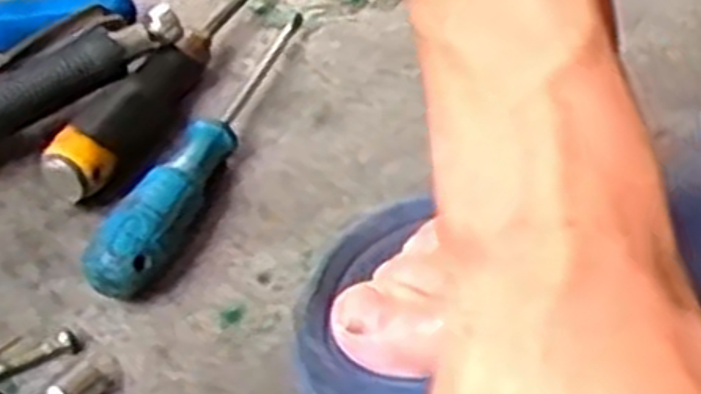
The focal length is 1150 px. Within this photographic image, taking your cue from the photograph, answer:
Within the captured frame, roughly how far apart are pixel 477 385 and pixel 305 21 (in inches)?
13.08

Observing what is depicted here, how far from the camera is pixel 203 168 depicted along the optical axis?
47.9 centimetres

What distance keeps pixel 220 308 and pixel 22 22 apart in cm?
22.0

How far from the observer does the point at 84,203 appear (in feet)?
1.569

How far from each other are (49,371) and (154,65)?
15.8 cm

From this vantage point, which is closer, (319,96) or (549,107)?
(549,107)

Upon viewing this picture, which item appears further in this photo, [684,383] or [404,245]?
[404,245]

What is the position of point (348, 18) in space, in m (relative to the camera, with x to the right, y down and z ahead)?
(-0.001, -0.092, 0.587)

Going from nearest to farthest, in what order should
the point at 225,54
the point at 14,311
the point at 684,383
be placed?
1. the point at 684,383
2. the point at 14,311
3. the point at 225,54

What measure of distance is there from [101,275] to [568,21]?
0.710ft

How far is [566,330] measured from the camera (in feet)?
0.904

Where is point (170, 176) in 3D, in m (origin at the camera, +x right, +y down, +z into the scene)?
(-0.072, -0.008, 0.460)

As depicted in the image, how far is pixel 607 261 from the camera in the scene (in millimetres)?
276

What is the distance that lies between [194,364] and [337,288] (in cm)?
5.9

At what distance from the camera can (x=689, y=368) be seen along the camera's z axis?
0.274 meters

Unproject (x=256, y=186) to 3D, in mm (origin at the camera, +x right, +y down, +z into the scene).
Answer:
(-40, -5, 491)

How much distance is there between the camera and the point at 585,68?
0.934 ft

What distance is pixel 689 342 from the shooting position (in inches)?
10.90

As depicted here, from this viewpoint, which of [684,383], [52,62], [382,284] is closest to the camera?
[684,383]

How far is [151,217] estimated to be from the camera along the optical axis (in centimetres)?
44.0

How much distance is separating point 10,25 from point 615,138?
380 millimetres

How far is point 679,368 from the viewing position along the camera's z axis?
27.1 cm

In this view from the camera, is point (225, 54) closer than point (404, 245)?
No
